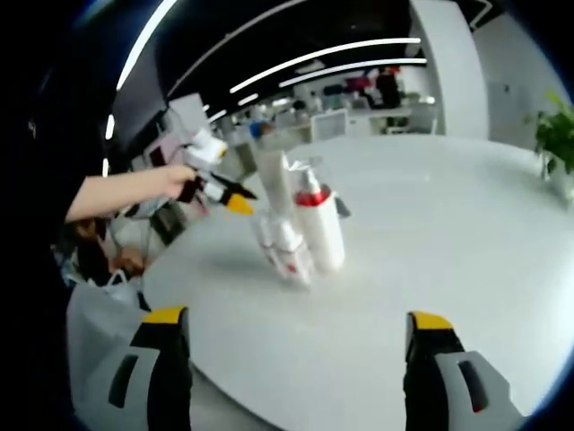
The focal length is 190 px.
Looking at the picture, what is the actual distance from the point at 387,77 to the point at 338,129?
2.47m

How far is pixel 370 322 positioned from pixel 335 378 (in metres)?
0.08

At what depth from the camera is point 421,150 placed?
1.930 ft

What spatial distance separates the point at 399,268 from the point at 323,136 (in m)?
1.76

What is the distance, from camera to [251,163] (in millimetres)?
3339

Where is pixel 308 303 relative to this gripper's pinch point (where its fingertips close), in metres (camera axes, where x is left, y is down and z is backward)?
(-0.002, 0.052, -0.119)

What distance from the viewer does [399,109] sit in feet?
7.42

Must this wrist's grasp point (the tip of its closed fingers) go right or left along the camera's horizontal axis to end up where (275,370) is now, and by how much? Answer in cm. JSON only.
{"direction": "left", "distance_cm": 3.8}

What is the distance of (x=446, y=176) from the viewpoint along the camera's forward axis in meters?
0.40

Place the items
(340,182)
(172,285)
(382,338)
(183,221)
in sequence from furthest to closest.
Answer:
(183,221), (340,182), (172,285), (382,338)

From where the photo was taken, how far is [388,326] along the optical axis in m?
0.18

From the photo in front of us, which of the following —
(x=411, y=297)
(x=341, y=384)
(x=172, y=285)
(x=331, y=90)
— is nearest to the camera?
(x=341, y=384)

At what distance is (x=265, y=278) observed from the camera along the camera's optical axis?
30.7cm

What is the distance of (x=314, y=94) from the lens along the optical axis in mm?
3776

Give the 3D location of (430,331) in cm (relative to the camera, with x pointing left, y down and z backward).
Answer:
(-6.3, 5.1, -6.4)

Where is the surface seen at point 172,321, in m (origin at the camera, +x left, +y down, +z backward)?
(0.066, 0.051, -0.074)

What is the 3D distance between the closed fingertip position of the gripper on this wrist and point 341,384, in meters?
0.12

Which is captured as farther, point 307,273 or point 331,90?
point 331,90

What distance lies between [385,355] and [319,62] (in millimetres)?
4981

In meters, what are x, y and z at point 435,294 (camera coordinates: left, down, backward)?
(-0.177, 0.090, -0.186)

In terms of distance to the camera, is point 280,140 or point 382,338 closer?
point 382,338

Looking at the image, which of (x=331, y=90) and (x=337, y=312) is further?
(x=331, y=90)

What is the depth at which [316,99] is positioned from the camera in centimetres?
384.4

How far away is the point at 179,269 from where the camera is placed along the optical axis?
0.40 metres

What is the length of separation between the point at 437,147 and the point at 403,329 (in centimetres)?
75.4

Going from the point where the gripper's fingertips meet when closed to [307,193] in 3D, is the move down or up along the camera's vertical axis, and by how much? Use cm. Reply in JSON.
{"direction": "up", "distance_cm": 9.2}

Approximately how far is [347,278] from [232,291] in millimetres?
193
